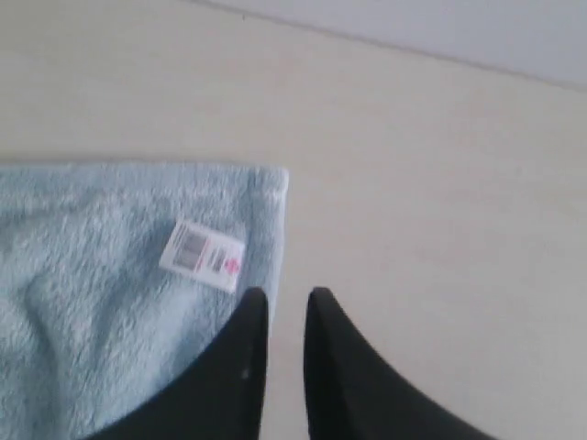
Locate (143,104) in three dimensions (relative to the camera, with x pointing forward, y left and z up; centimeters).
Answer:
(28.4, 9.3, 6.1)

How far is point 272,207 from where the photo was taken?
11.07 inches

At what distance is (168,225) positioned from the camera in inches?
10.49

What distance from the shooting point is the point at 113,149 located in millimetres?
273

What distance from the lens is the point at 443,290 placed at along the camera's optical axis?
11.42 inches

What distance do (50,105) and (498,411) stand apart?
327mm

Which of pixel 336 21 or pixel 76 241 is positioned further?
pixel 336 21

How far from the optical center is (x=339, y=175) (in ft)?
0.976

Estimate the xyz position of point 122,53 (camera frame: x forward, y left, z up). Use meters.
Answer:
(0.290, 0.108, 0.094)

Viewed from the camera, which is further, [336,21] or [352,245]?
[336,21]

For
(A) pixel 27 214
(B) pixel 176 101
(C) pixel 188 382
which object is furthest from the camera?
(B) pixel 176 101

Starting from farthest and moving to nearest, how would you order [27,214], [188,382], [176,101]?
[176,101] → [27,214] → [188,382]

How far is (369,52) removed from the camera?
1.075 ft

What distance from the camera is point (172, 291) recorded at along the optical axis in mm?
257

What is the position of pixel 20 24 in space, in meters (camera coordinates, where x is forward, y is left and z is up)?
(0.283, 0.168, 0.110)

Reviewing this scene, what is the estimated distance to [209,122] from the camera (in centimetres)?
28.9

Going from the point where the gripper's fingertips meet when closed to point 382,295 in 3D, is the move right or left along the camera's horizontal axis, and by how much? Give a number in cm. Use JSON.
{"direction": "right", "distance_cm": 5.6}

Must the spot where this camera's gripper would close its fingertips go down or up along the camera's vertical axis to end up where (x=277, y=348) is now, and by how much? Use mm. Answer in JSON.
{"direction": "down", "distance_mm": 54}

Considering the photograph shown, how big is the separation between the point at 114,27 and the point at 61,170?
0.101 m

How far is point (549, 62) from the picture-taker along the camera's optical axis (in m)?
0.349

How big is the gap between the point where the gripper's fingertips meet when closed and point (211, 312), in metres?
0.150

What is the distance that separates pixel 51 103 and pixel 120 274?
0.112m

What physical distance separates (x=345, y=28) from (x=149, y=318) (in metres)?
0.238

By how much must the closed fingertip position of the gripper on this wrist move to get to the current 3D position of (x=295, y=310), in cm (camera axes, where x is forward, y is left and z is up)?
(14.9, -0.3, -3.3)

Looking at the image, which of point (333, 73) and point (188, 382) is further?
point (333, 73)

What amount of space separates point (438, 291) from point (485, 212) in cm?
6.7

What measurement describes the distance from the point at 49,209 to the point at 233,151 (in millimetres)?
109
